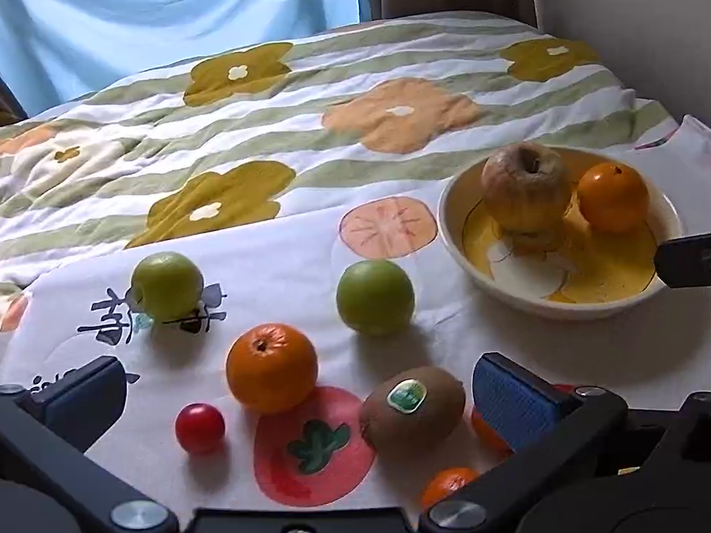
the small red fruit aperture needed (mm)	31
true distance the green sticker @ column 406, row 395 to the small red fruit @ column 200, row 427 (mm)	123
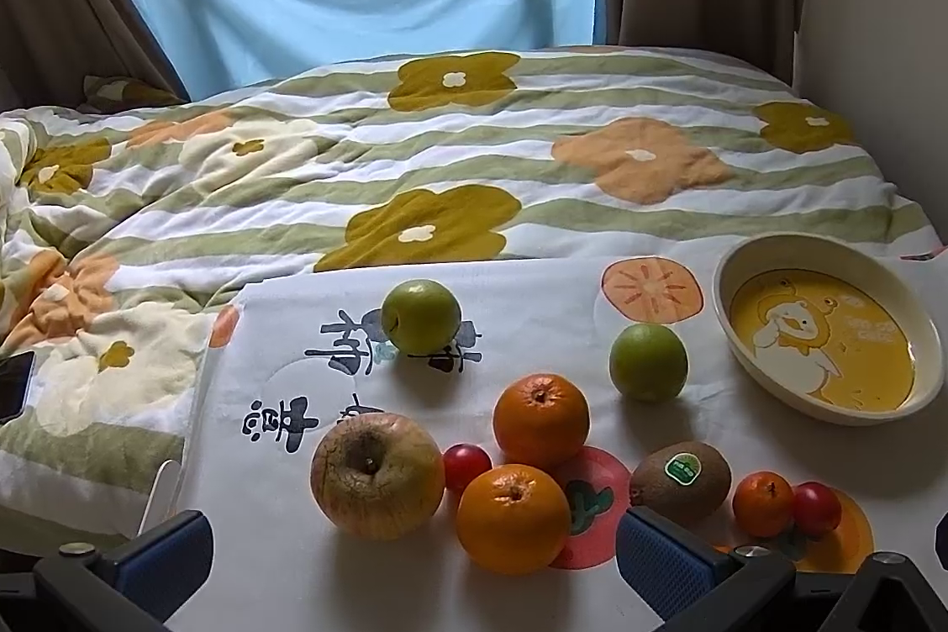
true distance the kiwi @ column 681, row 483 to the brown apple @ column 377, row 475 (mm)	165
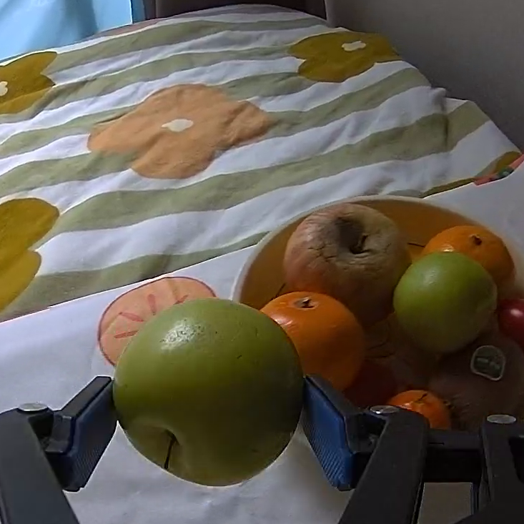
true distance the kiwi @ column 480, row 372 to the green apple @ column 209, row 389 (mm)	174
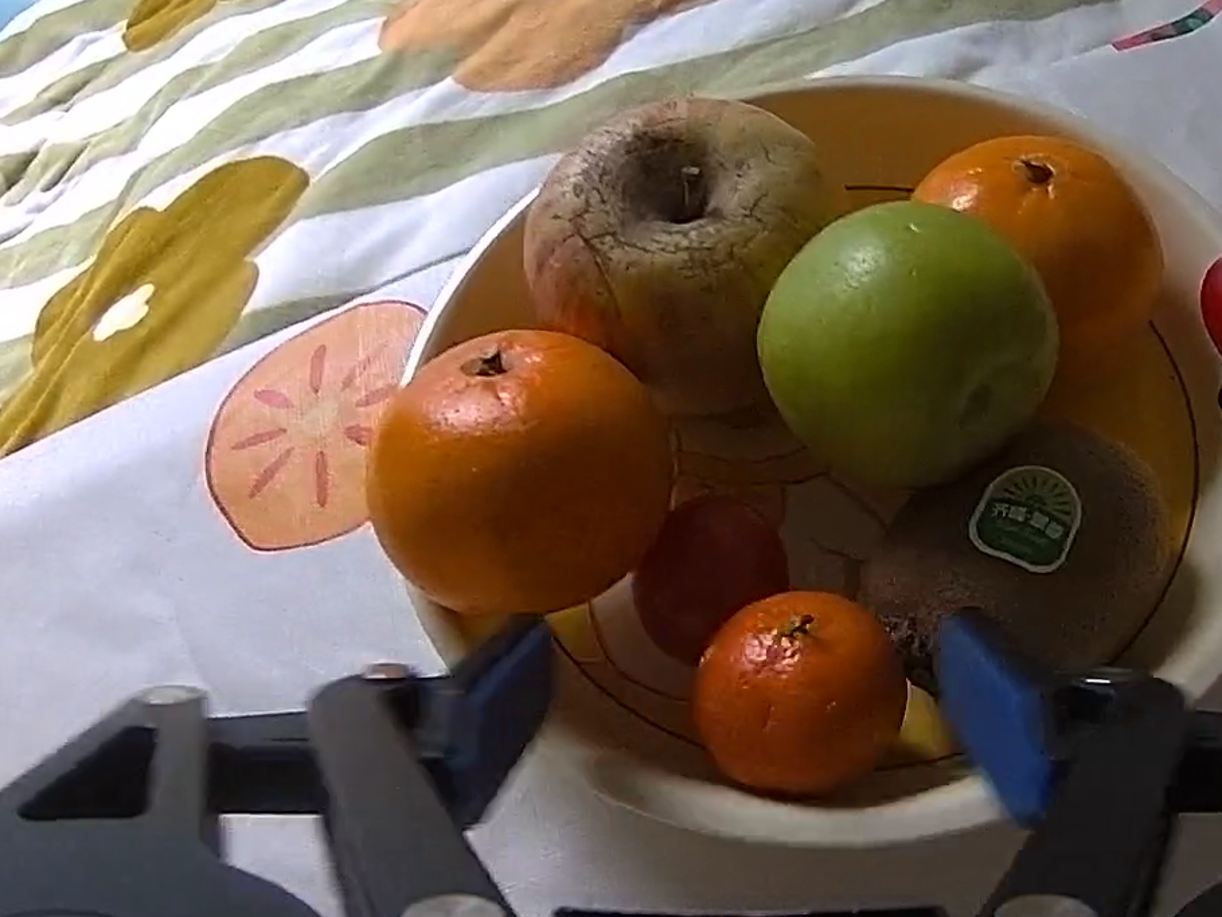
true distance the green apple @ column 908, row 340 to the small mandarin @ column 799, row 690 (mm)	60
